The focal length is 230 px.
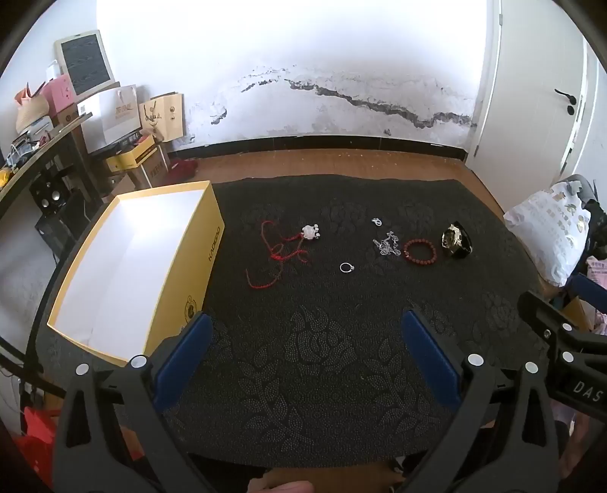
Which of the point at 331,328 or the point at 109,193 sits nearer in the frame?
the point at 331,328

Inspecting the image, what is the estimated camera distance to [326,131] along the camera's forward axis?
1.509 metres

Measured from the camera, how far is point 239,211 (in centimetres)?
46.9

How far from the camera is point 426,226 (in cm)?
43.0

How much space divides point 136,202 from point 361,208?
467 millimetres

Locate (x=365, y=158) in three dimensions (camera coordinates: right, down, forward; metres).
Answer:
(0.427, -0.611, 1.510)

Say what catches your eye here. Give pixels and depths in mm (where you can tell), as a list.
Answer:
- red bead bracelet [418,250]
- dark desk [46,159]
- silver chain [387,245]
- dark patterned mat [304,360]: 273 mm
- open yellow box [129,266]: 371 mm
- black watch [457,240]: 348 mm

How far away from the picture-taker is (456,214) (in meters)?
0.456

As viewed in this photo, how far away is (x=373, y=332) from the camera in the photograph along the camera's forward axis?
29.5 cm

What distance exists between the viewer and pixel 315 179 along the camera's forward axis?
53.9cm

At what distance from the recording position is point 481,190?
130.3cm

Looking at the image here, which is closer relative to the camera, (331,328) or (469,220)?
(331,328)

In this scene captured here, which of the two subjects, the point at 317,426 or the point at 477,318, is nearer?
the point at 317,426

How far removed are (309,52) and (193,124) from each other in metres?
0.951

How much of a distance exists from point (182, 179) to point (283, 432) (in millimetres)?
1583

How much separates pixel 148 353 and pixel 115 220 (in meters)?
0.338

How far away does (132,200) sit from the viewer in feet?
1.221

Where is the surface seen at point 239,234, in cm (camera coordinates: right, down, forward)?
(-12.2, -2.0, 42.5)
